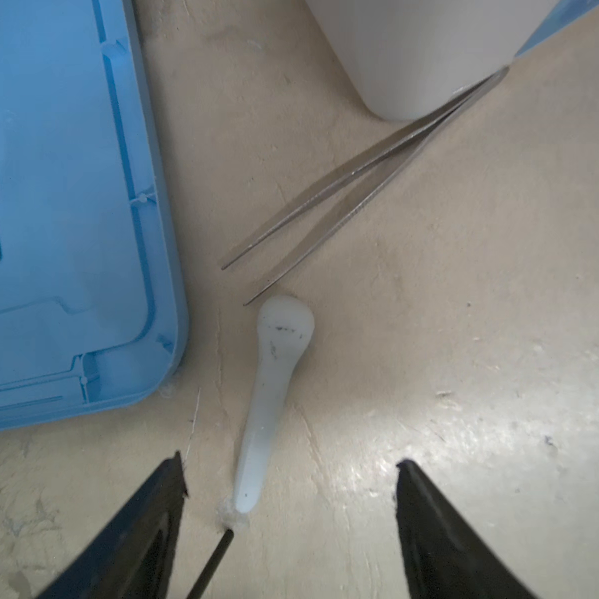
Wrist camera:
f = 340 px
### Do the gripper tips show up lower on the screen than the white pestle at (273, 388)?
Yes.

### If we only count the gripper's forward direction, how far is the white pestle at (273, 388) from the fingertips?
5.2 centimeters ahead.

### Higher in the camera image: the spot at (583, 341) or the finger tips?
The spot at (583, 341) is higher in the camera image.

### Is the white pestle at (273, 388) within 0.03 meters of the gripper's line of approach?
yes

